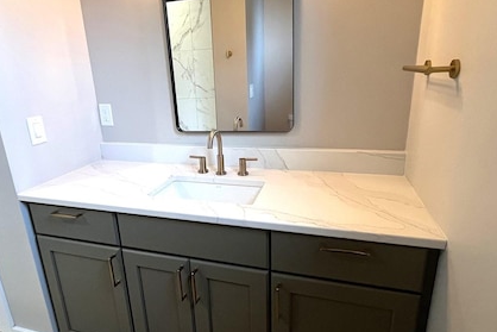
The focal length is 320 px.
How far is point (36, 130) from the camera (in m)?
1.48
